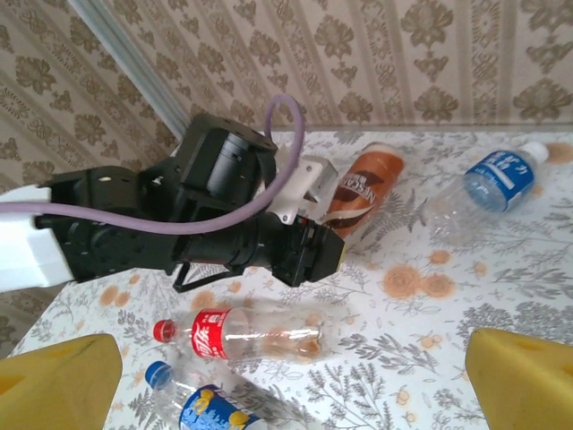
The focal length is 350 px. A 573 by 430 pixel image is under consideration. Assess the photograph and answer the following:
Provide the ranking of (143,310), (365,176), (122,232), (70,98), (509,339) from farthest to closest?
(70,98)
(143,310)
(365,176)
(122,232)
(509,339)

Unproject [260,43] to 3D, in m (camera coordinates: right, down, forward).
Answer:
(-0.050, -0.307, 0.623)

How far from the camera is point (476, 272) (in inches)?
15.63

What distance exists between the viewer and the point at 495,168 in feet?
1.301

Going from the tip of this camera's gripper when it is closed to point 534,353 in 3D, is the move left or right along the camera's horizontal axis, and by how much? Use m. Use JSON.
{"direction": "right", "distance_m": 0.052}

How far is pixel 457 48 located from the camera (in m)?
0.479

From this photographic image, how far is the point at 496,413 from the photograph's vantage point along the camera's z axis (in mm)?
83

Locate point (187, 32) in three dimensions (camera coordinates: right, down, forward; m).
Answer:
(-0.199, -0.357, 0.680)

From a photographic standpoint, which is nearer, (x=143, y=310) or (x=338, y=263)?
(x=338, y=263)

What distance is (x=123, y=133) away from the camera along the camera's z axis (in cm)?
81.9

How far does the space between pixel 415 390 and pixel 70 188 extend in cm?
36.1

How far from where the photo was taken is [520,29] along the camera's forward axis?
427mm

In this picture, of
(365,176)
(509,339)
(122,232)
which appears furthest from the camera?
(365,176)

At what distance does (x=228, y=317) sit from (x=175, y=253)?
17.8 centimetres

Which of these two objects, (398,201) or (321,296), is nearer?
(321,296)

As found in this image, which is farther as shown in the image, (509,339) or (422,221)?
(422,221)

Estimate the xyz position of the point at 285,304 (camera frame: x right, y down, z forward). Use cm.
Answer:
(-0.5, 12.0, 47.2)

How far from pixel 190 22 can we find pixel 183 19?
0.054 ft

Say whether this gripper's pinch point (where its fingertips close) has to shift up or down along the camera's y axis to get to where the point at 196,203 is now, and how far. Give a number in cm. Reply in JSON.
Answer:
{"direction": "up", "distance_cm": 4.4}

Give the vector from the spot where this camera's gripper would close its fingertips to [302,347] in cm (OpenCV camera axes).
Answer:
(1.5, 12.5, 33.0)

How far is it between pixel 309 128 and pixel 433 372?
0.504 metres

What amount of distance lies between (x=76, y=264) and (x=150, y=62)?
27.74 inches

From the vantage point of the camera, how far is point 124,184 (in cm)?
26.0

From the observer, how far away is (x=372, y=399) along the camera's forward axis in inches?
14.14

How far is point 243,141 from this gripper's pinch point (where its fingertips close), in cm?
19.3

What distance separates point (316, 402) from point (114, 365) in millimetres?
340

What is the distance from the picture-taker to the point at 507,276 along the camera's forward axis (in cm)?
38.2
